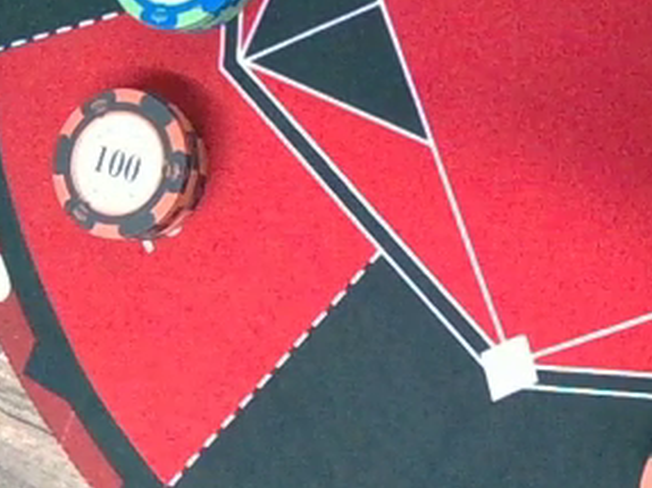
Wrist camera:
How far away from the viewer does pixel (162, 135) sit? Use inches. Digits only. 9.5
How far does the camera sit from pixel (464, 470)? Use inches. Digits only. 8.7
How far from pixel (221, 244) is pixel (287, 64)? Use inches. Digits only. 2.0
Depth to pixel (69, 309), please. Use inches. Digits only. 10.5
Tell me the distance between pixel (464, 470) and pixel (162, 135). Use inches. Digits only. 4.6
